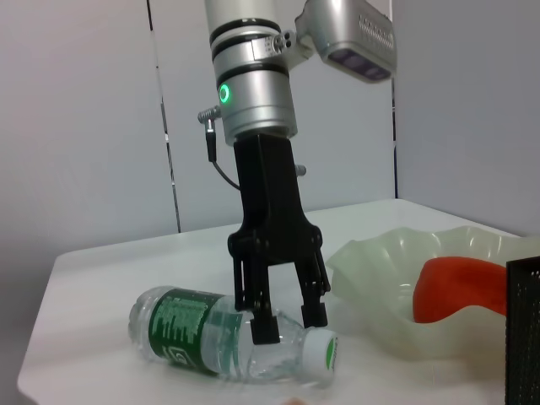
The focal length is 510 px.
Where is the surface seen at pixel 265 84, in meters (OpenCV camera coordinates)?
(-0.007, -0.081, 0.350)

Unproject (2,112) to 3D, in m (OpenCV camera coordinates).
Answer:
(-0.406, -0.135, 0.768)

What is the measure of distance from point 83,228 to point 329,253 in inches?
16.24

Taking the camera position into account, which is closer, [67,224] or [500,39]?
[500,39]

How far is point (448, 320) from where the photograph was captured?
13.94 inches

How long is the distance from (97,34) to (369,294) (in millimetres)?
582

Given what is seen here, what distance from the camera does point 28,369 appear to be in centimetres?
44.7

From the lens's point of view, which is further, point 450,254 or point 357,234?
point 357,234

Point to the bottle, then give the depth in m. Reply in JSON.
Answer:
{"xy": [202, 342], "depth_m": 0.390}

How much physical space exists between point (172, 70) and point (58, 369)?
525mm

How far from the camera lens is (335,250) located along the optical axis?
0.691 metres

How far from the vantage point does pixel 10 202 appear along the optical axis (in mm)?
786

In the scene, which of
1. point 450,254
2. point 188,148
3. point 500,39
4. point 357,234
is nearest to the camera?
point 450,254

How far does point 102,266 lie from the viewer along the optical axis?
0.710 m

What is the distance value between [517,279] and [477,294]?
130mm

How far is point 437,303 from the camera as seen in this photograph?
0.410m

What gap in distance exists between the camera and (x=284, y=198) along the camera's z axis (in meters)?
0.352

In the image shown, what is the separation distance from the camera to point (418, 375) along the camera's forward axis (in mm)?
386
